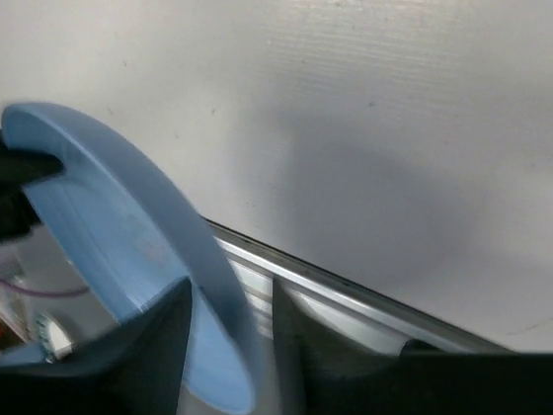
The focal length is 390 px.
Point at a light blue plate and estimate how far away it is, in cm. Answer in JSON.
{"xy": [130, 232], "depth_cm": 22.7}
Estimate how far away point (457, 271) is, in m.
0.262
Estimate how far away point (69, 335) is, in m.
0.787
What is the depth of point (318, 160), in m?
0.301
